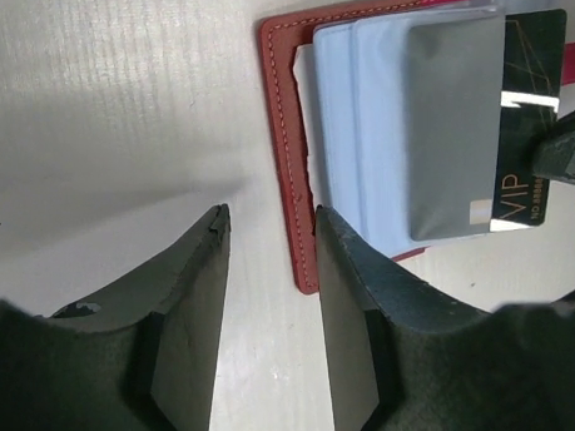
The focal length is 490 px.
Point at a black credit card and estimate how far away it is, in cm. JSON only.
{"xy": [536, 35], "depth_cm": 16.7}
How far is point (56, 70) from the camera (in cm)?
12.9
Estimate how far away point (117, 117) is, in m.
0.14
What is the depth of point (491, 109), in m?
0.18
